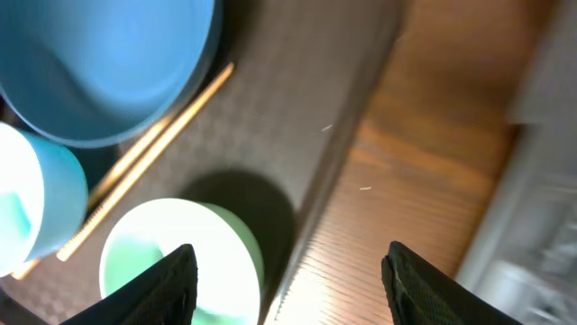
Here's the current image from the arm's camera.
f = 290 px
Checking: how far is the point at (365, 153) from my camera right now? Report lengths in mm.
Approximately 212 mm.
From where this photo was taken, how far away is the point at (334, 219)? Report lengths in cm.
I'd say 21.8 cm.
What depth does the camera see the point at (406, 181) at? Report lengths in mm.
206 mm, roughly.
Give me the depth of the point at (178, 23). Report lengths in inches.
Looks like 9.4 in.
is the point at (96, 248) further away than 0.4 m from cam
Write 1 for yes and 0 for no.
0
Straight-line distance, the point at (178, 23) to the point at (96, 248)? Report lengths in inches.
Best guess: 8.4 in.
